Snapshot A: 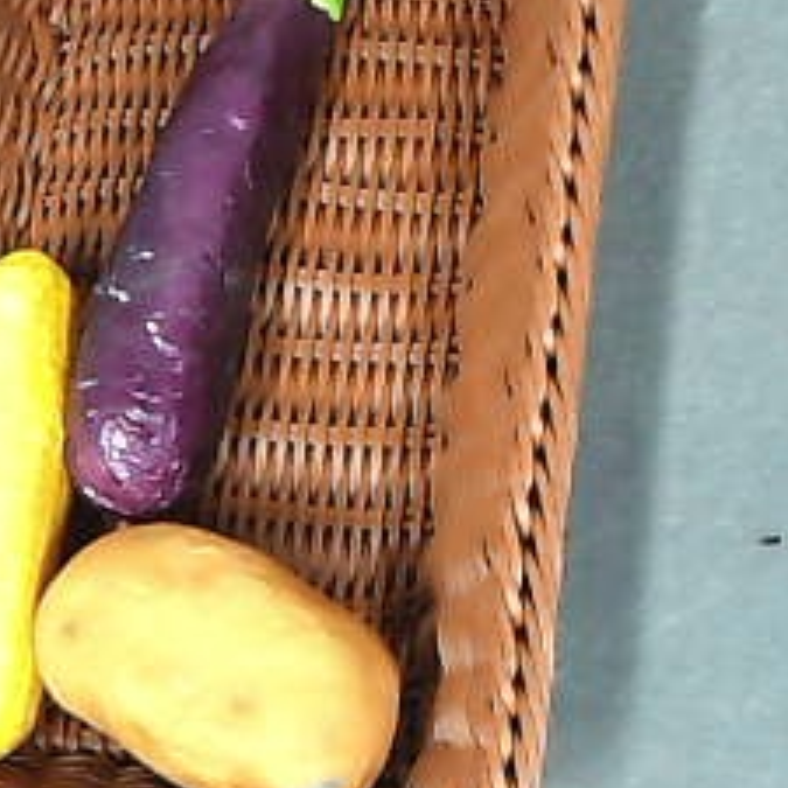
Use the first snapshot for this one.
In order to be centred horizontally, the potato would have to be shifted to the right.
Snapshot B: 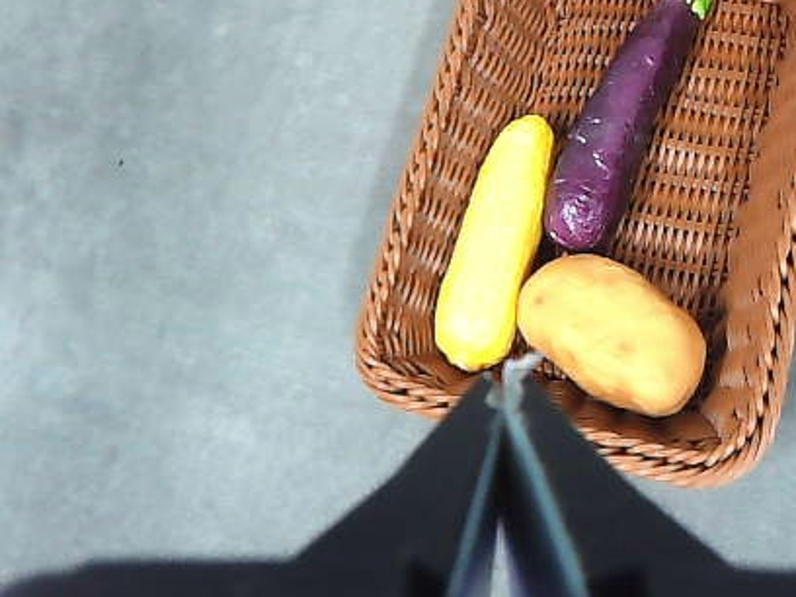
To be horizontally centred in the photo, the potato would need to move left.
